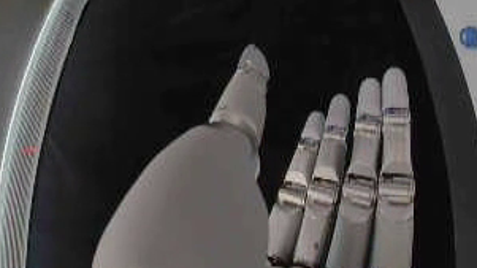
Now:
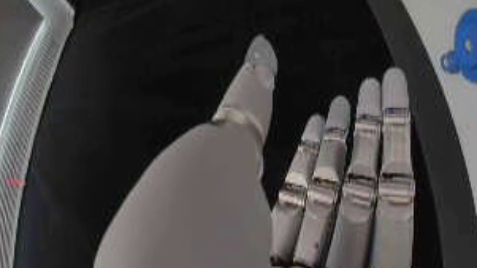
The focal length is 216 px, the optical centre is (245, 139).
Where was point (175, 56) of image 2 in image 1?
[192, 26]
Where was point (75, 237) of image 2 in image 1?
[89, 203]
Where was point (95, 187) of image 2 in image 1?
[111, 155]
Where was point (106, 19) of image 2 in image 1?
out of view
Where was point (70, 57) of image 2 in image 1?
[85, 29]
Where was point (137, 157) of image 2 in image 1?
[153, 125]
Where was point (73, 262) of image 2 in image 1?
[87, 228]
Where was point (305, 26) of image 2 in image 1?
[323, 0]
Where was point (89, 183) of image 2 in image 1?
[104, 150]
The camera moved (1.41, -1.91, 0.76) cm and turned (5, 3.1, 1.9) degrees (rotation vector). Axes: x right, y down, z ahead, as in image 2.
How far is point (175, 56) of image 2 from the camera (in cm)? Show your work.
Match in image 1: (192, 26)
Lens distortion: too large to triangulate
Depth by eye ~ 86.5 cm
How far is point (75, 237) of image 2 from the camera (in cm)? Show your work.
Match in image 1: (89, 203)
Lens distortion: too large to triangulate
Depth by eye ~ 67.9 cm
